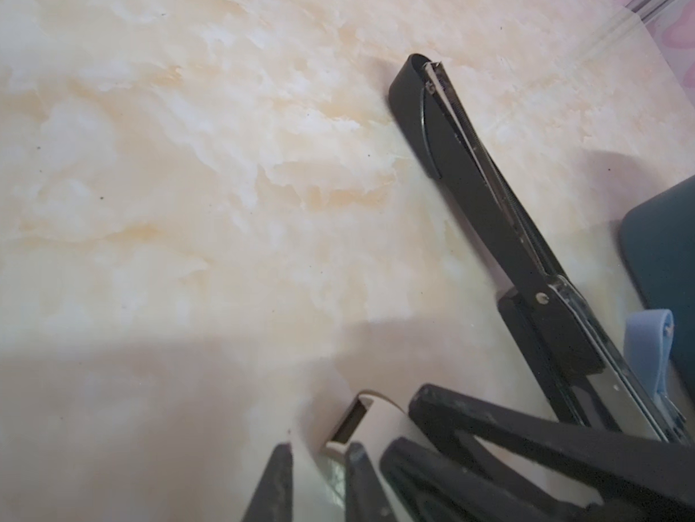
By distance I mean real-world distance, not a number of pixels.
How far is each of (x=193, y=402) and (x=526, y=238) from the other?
177 mm

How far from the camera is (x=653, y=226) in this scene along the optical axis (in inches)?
11.68

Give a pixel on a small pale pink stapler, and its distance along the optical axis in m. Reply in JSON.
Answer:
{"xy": [367, 417], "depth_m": 0.132}

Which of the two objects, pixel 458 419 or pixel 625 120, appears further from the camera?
pixel 625 120

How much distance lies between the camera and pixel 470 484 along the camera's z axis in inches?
3.95

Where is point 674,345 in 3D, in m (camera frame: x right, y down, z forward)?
(0.228, 0.054, 0.292)

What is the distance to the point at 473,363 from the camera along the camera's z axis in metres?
0.20

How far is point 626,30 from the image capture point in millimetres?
580

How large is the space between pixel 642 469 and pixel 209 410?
0.400ft

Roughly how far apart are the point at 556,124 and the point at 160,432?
368mm

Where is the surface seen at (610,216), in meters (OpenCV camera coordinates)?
(0.214, -0.035, 0.333)

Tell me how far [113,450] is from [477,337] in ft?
0.55

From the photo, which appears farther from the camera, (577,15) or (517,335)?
(577,15)

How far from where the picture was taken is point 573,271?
0.902 ft

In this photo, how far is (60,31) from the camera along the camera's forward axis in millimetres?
143

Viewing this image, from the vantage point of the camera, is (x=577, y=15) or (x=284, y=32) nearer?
(x=284, y=32)

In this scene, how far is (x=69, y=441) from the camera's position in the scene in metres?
0.11

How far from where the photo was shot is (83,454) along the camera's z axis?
0.11m
